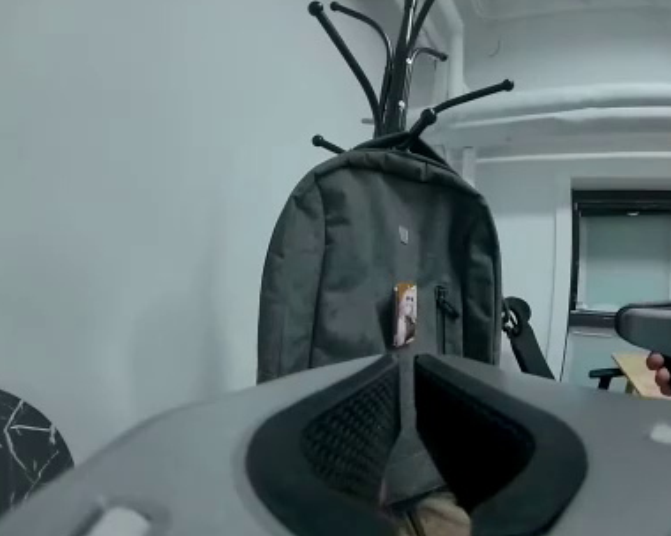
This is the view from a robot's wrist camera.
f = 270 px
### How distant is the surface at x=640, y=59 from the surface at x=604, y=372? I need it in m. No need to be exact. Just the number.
1.97

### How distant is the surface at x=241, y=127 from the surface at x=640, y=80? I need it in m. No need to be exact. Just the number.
2.19

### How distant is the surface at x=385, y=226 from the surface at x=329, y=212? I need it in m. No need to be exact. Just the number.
0.07

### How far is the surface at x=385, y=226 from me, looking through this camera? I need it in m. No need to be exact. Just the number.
0.31

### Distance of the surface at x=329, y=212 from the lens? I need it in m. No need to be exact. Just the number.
0.29

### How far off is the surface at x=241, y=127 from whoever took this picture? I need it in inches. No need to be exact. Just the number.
36

